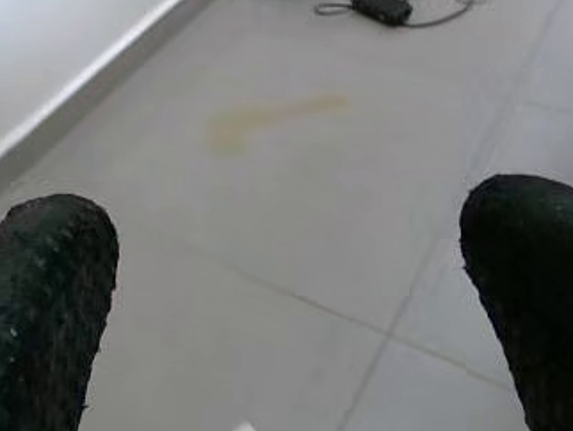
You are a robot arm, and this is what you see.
deeper object, point (424,273) vs point (31,264): Point (424,273).
point (566,266)/point (18,180) farther from lens: Point (18,180).
3D distance between point (299,276) and point (424,273): 0.170 m.
